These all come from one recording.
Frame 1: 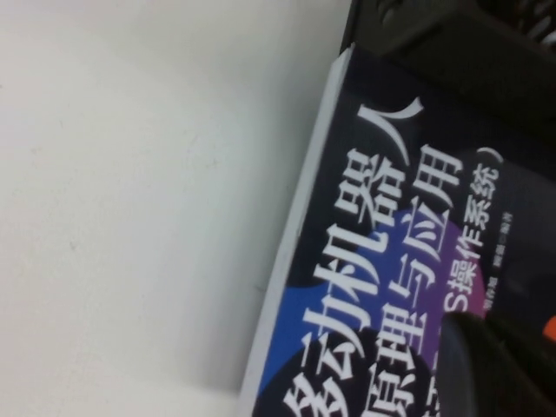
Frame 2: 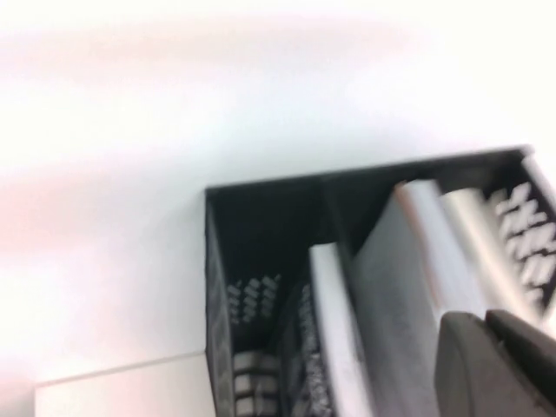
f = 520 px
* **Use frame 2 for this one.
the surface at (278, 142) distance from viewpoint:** 12.8 inches.
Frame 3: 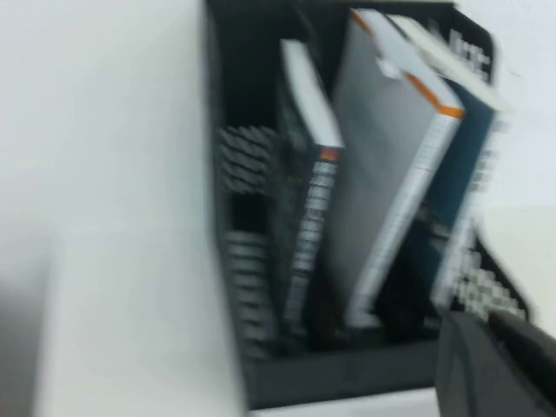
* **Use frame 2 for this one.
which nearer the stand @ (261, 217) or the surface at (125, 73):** The surface at (125, 73).
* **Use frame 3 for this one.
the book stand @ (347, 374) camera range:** 17.3 inches.
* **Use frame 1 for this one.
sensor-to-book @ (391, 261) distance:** 9.1 inches.
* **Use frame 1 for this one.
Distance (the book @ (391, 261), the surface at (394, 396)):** 2.3 inches.
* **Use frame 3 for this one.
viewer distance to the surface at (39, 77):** 19.3 inches.
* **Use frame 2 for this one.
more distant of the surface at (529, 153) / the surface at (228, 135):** The surface at (529, 153).
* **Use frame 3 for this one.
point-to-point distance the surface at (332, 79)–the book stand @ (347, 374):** 11.3 inches.
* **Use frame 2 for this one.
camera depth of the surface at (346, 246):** 14.1 inches.
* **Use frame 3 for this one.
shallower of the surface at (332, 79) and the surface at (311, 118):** The surface at (311, 118).
